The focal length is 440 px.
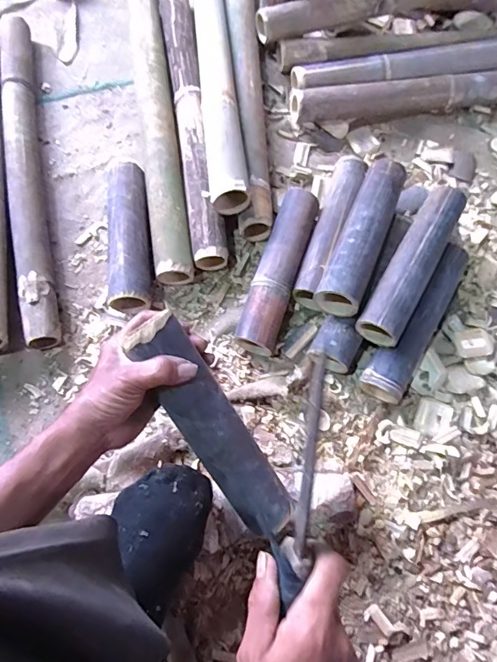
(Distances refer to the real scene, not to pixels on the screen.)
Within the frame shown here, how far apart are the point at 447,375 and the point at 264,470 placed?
13.25 inches

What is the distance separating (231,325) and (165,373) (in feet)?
0.901

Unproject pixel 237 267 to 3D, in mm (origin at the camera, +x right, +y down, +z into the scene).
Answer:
(-18, -101, 698)

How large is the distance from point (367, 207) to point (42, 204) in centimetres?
50.8

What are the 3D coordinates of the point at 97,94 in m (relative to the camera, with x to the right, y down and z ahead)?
(-0.283, -0.444, 0.827)

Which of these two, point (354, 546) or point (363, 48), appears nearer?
point (354, 546)

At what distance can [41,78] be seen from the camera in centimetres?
82.1

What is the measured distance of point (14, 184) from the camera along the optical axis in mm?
696

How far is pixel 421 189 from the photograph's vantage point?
2.508 ft

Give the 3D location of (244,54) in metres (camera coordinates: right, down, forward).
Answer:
(-0.007, -0.496, 0.790)

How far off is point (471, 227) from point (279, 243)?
33.2 cm

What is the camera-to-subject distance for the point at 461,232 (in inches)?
28.43

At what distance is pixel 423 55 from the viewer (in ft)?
2.596

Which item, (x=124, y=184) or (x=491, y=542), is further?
(x=124, y=184)

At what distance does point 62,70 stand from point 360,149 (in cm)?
58.3

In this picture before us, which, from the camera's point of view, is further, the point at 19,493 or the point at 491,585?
the point at 491,585

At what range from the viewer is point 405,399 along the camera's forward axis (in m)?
0.630

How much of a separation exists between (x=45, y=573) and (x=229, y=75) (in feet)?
2.465

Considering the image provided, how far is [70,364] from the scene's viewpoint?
633 millimetres

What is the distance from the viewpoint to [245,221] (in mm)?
670

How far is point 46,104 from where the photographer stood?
2.634ft

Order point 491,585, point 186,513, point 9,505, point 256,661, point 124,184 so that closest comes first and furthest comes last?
point 256,661 < point 9,505 < point 186,513 < point 491,585 < point 124,184

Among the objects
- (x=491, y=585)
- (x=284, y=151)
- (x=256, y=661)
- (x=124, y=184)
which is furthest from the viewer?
(x=284, y=151)
